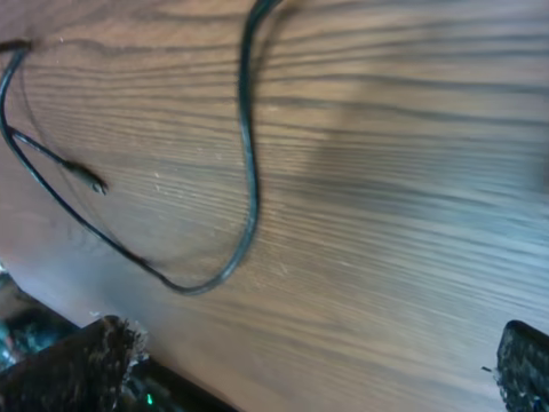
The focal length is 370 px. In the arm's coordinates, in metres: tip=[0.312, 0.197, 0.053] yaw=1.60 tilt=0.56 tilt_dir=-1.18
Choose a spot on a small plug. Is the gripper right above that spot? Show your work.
Small plug: at (80, 172)
Spot straight below the gripper: (408, 211)
Gap right in the image ~ -0.248 m
Gap up in the image ~ -0.057 m, ignoring height (the point only appears above the landing spot because of the viewpoint)
Image right, in the arm's axes = (cos(yaw), sin(yaw)) = (cos(1.60), sin(1.60)) = (-0.029, 1.000)
Image up, in the arm's axes = (-sin(yaw), cos(yaw)) = (-1.000, -0.029)
Move = gap right * image right + gap up * image up = -0.248 * (-0.029, 1.000) + (-0.057) * (-1.000, -0.029) = (0.064, -0.246) m
Target = tip + move = (0.312, 0.197) + (0.064, -0.246) = (0.376, -0.049) m
Length of the move = sqrt(0.064**2 + (-0.246)**2) = 0.254 m
Lined up (within 0.02 m)? 0.254 >= 0.02, so no
